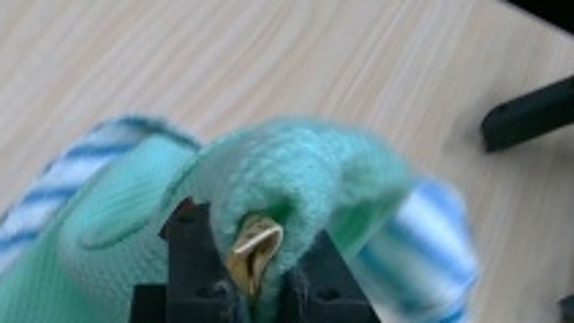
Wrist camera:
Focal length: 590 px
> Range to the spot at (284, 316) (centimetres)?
Roughly 8.7 centimetres.
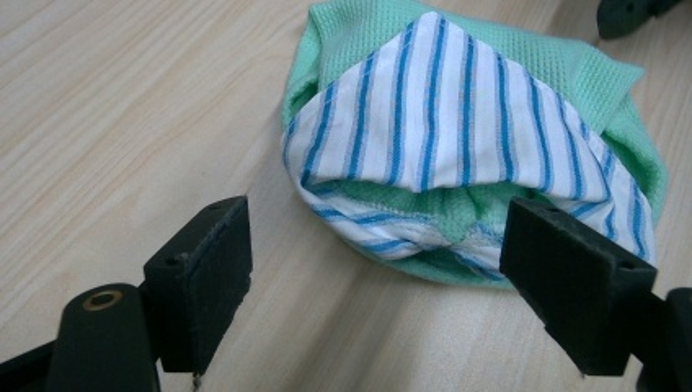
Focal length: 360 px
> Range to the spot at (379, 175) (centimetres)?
Roughly 12.0 centimetres.
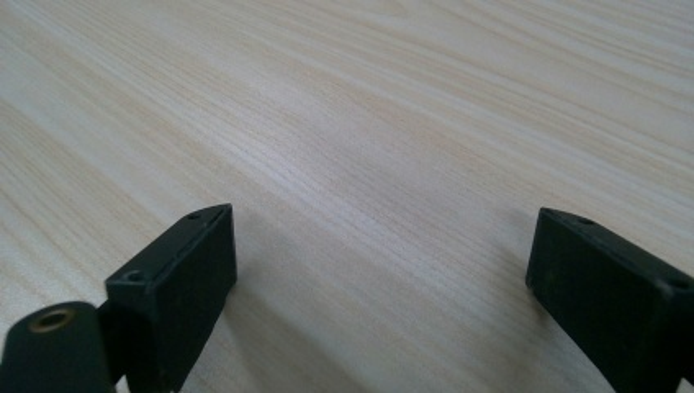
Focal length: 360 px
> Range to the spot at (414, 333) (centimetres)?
Roughly 9.4 centimetres.
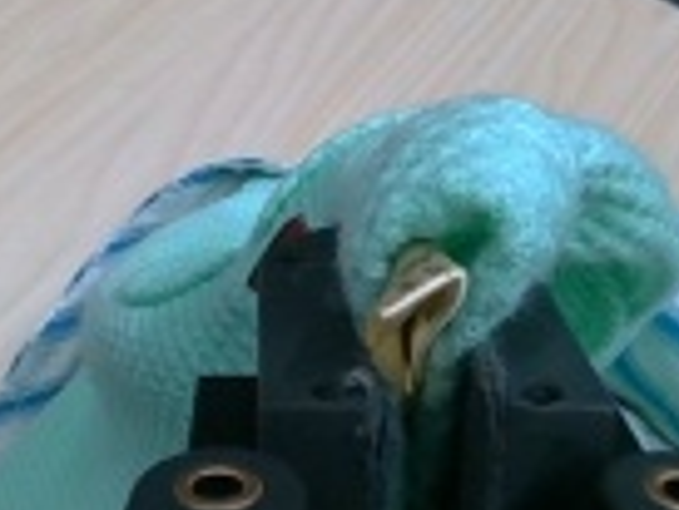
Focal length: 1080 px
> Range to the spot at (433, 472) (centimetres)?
Roughly 9.4 centimetres.
